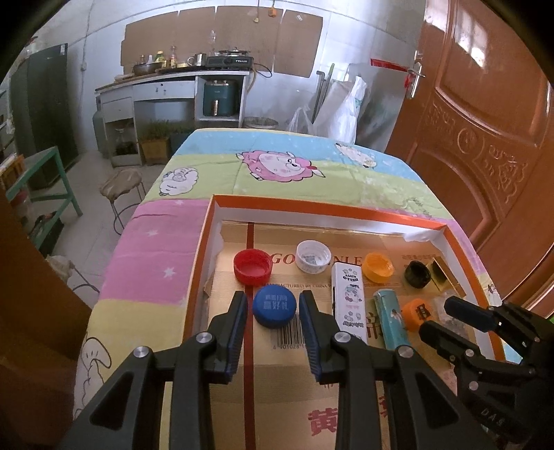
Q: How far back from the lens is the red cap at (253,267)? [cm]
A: Looks like 16.5 cm.
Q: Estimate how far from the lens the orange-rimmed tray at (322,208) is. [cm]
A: Roughly 20.3 cm from the viewpoint.
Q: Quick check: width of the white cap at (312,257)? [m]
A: Around 0.031 m, I'd say.
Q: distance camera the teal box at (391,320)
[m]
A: 0.140 m, roughly.
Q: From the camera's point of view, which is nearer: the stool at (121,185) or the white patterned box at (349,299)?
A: The white patterned box, by the look of it.
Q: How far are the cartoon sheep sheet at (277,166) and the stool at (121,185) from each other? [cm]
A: Roughly 92.7 cm.
